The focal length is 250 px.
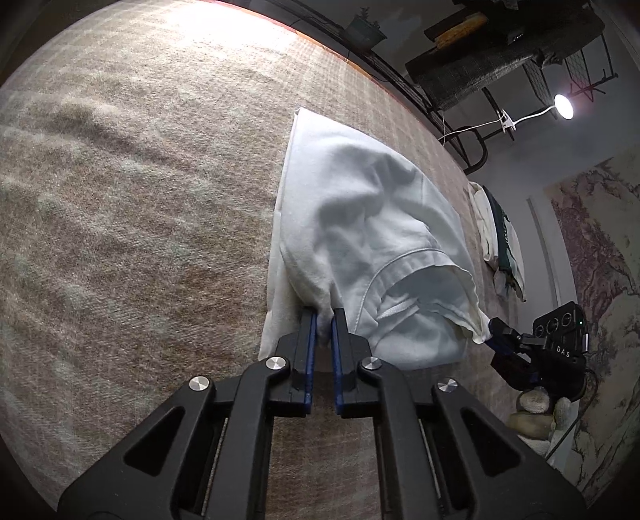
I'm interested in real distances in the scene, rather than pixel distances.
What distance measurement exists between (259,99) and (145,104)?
0.095 m

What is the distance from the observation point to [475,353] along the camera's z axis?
279mm

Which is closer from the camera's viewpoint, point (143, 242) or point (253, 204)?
point (143, 242)

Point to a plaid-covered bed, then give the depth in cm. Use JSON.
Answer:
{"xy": [140, 208], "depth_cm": 10.0}

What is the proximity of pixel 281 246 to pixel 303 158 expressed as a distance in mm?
68

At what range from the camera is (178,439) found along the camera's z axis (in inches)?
1.75

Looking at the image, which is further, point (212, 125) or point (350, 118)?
point (350, 118)

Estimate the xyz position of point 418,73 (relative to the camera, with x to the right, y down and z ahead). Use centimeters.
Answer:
(39.8, -73.8, 74.9)

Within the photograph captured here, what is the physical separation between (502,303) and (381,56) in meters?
1.301

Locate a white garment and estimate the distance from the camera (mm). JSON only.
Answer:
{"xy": [360, 224], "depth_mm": 161}

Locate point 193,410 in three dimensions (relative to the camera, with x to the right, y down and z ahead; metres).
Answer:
(-0.038, 0.046, 0.055)

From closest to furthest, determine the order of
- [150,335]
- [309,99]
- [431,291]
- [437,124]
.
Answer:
[150,335], [431,291], [309,99], [437,124]

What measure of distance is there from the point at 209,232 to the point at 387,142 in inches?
9.90

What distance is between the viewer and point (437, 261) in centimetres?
17.6

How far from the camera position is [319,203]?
144mm

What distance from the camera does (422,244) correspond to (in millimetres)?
178

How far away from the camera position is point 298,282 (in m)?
0.124

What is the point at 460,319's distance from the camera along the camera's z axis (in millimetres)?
194

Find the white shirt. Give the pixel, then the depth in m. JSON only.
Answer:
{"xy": [372, 240], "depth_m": 0.164}

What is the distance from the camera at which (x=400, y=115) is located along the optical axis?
36.0 centimetres
